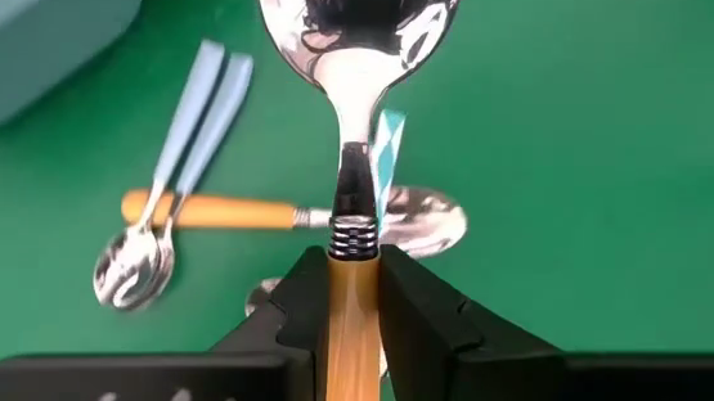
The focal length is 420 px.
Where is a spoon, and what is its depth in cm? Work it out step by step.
Pixel: (130, 256)
Opposite edges: (109, 302), (218, 74)
Span in the image = √((218 − 109)² + (302 − 74)²) = 253 px
True span ≈ 14.0 cm
Depth = focal length × true span / span in the image = 420 × 14.0 / 253 = 23.2 cm
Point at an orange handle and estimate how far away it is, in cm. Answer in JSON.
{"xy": [353, 372], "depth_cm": 9.4}
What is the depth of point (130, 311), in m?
0.230
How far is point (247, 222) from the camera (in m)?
0.235
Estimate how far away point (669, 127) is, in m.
0.280
